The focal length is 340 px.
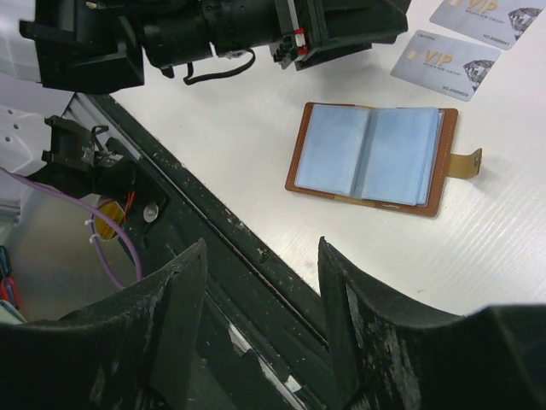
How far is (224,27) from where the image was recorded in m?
0.26

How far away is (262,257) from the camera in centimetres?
39.2

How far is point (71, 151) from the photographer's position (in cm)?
41.4

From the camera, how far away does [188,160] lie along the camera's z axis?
0.48 metres

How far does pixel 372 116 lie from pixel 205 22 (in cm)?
18.6

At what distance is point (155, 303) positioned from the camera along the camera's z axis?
8.6 cm

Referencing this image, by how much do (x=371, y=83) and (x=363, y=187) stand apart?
11.9 centimetres

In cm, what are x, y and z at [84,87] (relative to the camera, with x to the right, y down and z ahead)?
(-15.6, -9.7, 27.0)

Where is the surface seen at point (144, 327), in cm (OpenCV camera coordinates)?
(-3.1, 2.8, 7.8)

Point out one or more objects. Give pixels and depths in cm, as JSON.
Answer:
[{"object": "black frame rail", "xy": [256, 256], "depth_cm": 39.6}]

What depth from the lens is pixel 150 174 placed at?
1.676ft

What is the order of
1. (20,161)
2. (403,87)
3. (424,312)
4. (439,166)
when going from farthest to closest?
(20,161) > (403,87) > (439,166) > (424,312)

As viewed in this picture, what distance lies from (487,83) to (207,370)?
0.42 m

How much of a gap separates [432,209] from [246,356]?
0.826ft

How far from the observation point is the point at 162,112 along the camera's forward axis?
1.732 ft

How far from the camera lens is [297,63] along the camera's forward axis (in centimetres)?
34.6

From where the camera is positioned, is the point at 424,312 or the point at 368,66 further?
the point at 368,66

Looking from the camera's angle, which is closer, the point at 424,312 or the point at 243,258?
the point at 424,312
